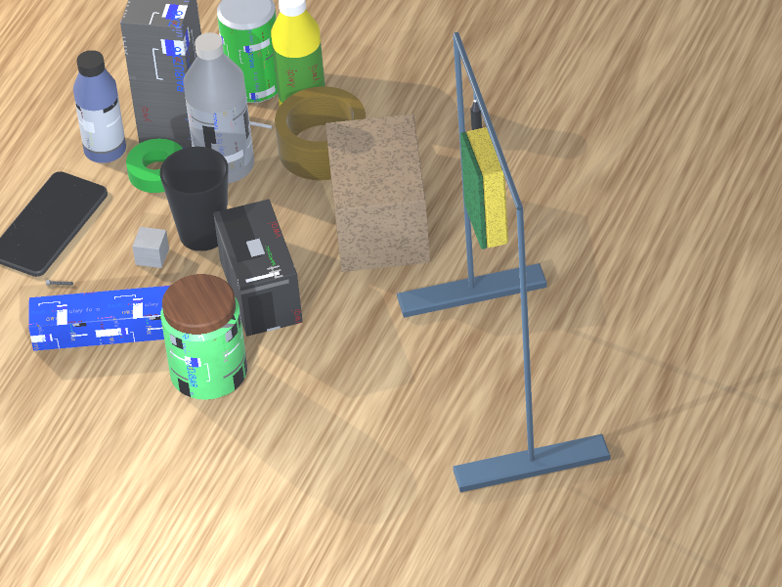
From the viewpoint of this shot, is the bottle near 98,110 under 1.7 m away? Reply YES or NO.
NO
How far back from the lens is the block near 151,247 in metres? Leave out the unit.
3.80
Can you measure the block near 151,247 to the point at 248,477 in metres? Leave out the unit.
0.33
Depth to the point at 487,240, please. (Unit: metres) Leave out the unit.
3.44
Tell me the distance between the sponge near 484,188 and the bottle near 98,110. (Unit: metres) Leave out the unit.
0.66
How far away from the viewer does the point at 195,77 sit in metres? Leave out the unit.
3.81
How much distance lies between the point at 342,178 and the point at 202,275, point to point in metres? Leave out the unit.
0.21
